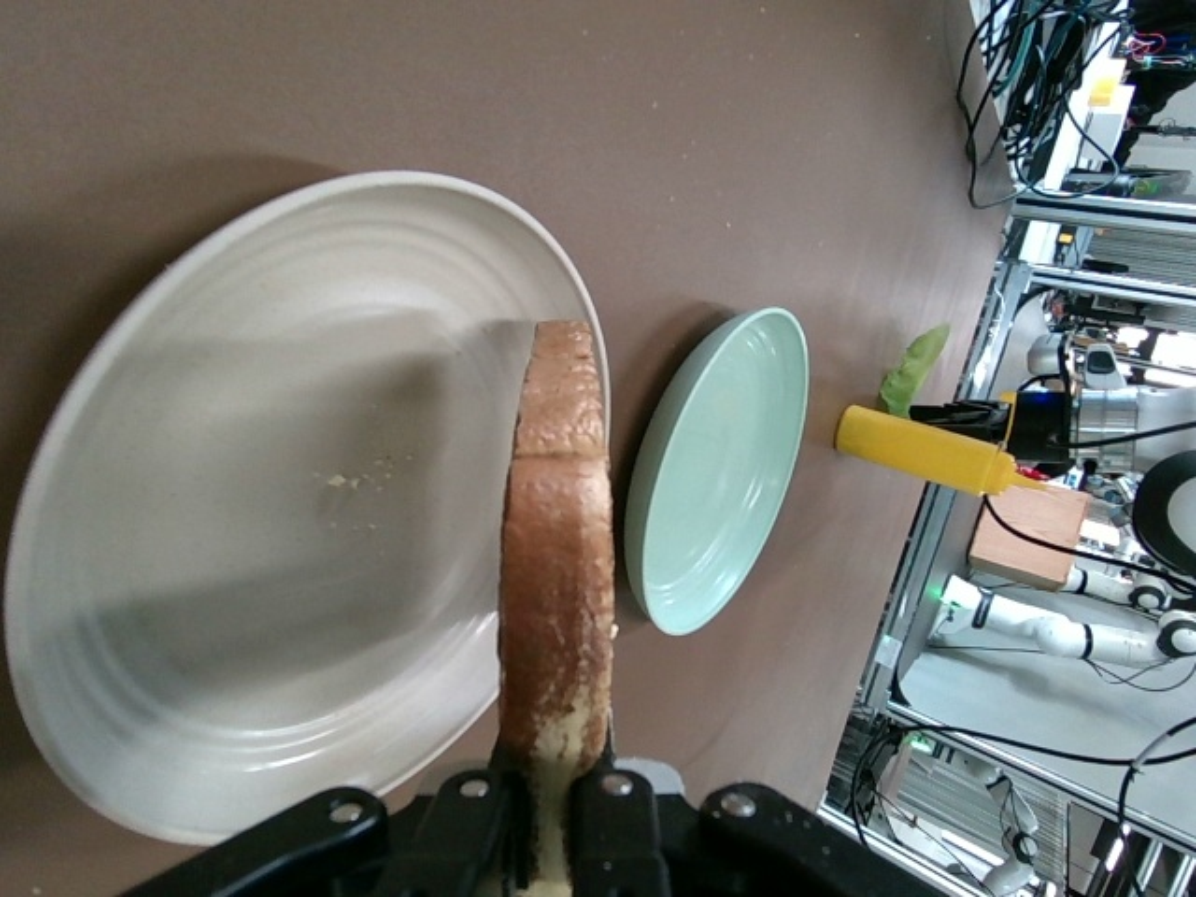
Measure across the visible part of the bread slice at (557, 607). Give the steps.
Physical size ~ 1.8 cm
Opposite edges: (499, 606), (613, 608)
Size in pixels = sqrt((613 - 499)**2 + (608 - 606)**2) = 114 px
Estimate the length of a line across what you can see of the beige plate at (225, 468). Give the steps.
Physical size ~ 18.3 cm
Opposite edges: (192, 844), (372, 174)
Size in pixels = sqrt((372 - 192)**2 + (844 - 174)**2) = 694 px
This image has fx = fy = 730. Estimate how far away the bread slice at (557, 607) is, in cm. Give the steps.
Distance from the camera = focal length * physical size / size in pixels = 730 * 1.8 / 114 = 11.5 cm
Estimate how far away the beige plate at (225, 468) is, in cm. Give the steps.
Distance from the camera = focal length * physical size / size in pixels = 730 * 18.3 / 694 = 19.2 cm
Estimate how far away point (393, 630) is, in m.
0.26
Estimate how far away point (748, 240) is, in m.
0.41
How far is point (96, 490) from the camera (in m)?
0.16
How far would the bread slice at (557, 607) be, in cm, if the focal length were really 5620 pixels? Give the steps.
Distance from the camera = focal length * physical size / size in pixels = 5620 * 1.8 / 114 = 88.7 cm
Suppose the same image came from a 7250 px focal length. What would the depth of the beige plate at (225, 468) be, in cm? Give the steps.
Distance from the camera = focal length * physical size / size in pixels = 7250 * 18.3 / 694 = 191.2 cm
